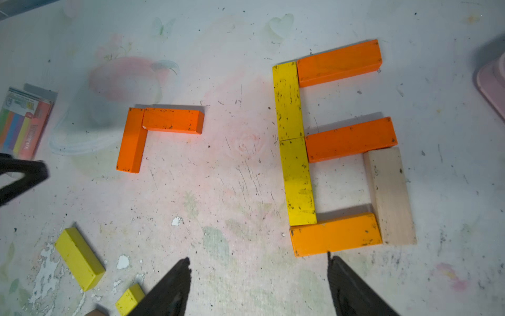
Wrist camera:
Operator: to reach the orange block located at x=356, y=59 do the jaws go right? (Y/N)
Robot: Y
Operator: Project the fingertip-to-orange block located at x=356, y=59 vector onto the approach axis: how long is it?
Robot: 6.7 inches
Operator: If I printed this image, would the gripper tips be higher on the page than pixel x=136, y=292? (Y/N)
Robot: Y
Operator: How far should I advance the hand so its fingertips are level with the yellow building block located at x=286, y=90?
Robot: 6.6 inches
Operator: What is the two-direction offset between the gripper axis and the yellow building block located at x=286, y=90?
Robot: right: 1.5 inches, up: 2.6 inches
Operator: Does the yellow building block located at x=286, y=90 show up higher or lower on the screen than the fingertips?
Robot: higher
